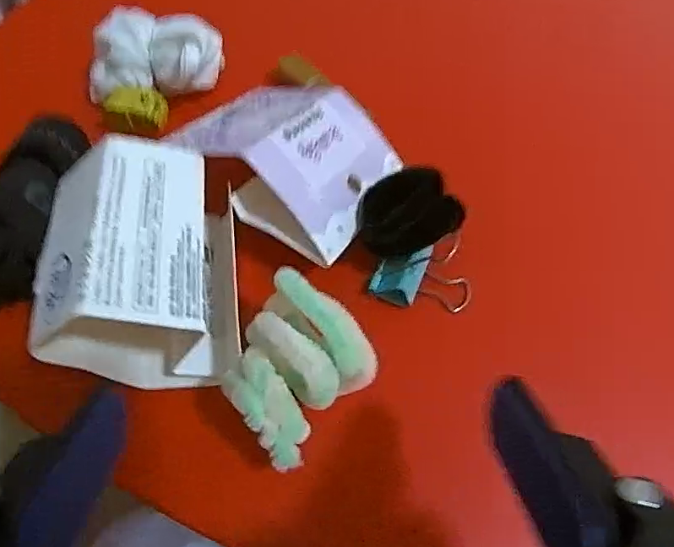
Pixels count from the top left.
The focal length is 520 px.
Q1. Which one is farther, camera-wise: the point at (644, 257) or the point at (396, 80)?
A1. the point at (396, 80)

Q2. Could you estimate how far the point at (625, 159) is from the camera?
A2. 21.6 cm

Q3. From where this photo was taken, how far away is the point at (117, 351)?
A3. 14.3 cm

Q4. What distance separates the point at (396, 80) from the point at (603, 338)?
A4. 15.0 cm

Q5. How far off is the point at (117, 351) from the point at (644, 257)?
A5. 20.0 cm

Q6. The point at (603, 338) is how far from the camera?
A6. 17.1 cm

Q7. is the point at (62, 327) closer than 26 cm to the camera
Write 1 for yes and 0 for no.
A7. 1

